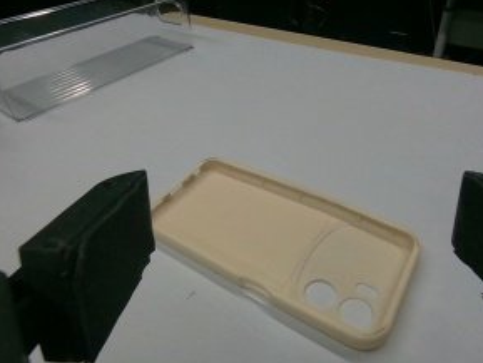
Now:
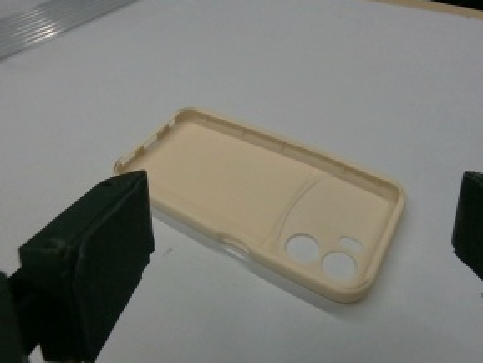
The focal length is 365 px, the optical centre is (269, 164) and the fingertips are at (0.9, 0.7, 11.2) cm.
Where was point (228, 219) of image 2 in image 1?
[249, 265]
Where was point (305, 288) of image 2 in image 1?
[323, 334]
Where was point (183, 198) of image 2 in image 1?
[206, 243]
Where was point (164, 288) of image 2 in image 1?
[186, 331]
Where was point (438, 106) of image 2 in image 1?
[449, 158]
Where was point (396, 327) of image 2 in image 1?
out of view
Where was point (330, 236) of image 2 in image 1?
[347, 283]
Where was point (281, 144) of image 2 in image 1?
[299, 193]
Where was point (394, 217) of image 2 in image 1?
[409, 266]
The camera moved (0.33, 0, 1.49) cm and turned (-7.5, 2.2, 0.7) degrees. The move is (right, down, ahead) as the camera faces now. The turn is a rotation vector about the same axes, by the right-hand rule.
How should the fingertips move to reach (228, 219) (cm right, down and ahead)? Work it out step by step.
In image 1: (249, 265)
Lens distortion: small
Without the rotation = (249, 265) rotated by (7.5, -2.2, -0.7) degrees = (237, 216)
Parallax in x = 237 - 228 = 9 px, too small to triangulate
Estimated depth ≈ 20.6 cm
Right of the camera = (x - centre x) * depth / focal length = (228 - 269) * 20.6 / 365 = -2.3 cm
Down from the camera = (y - centre y) * depth / focal length = (219 - 164) * 20.6 / 365 = 3.1 cm
Offset = (right, down, depth) - fingertips = (-2.3, 3.1, 20.6) - (0.9, 0.7, 11.2) = (-3.2, 2.4, 9.4) cm
Would closing now pinch that exact spot? no
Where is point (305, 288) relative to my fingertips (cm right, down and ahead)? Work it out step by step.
In image 1: (323, 334)
Lens distortion: small
Without the rotation = (323, 334) rotated by (7.5, -2.2, -0.7) degrees = (308, 278)
Parallax in y = 278 - 288 = -10 px
Pixels from centre = 278 - 164 = 114 px
Depth = (focal length * move down - pixels from centre * move ahead) / parallax = (365 * 0 - 114 * 1.49) / (-10) = (0 - 169.86) / (-10) = -169.86 / (-10) = 17.0 cm
Right of the camera = (x - centre x) * depth / focal length = (305 - 269) * 17.0 / 365 = 1.7 cm
Down from the camera = (y - centre y) * depth / focal length = (288 - 164) * 17.0 / 365 = 5.8 cm
Offset = (right, down, depth) - fingertips = (1.7, 5.8, 17.0) - (0.9, 0.7, 11.2) = (0.8, 5.1, 5.8) cm
Would closing now pinch that exact spot? no
